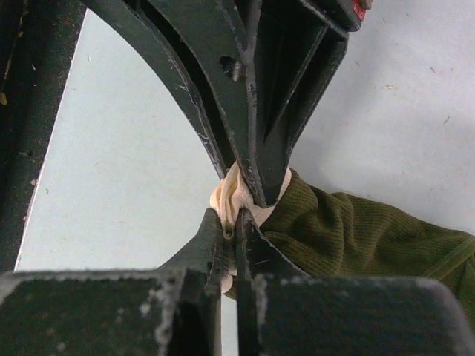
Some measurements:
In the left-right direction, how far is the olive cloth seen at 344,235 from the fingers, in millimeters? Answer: 67 mm right
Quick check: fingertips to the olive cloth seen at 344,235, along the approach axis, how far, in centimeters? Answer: about 1.3 cm
